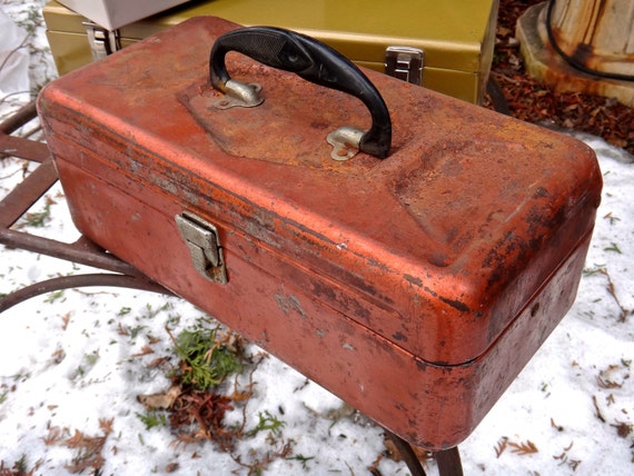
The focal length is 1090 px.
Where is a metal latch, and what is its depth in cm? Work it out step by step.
Location: (202, 246)
Opposite edges: (185, 211), (223, 283)
Size in the image = sqrt((223 - 185)^2 + (283 - 211)^2) = 81 px
True size ≈ 4.8 cm
Depth = focal length * true size / size in the image = 1090 * 4.8 / 81 = 64.6 cm
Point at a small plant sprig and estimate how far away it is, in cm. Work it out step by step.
Location: (206, 358)
Opposite edges: (168, 331), (238, 373)
Size in the image = sqrt((238 - 168)^2 + (373 - 331)^2) = 82 px
True size ≈ 7.0 cm
Depth = focal length * true size / size in the image = 1090 * 7.0 / 82 = 93.0 cm
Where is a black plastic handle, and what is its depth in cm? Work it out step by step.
Location: (307, 69)
Opposite edges: (225, 33), (389, 118)
Size in the image = sqrt((389 - 225)^2 + (118 - 33)^2) = 185 px
True size ≈ 10.6 cm
Depth = focal length * true size / size in the image = 1090 * 10.6 / 185 = 62.5 cm
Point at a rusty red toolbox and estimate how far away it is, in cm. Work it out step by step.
Location: (327, 221)
Opposite edges: (42, 92), (563, 315)
Size in the image = sqrt((563 - 42)^2 + (315 - 92)^2) = 567 px
True size ≈ 32.4 cm
Depth = focal length * true size / size in the image = 1090 * 32.4 / 567 = 62.3 cm
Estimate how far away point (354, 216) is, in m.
0.591
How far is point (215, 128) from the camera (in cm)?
66.2
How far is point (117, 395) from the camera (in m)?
0.916
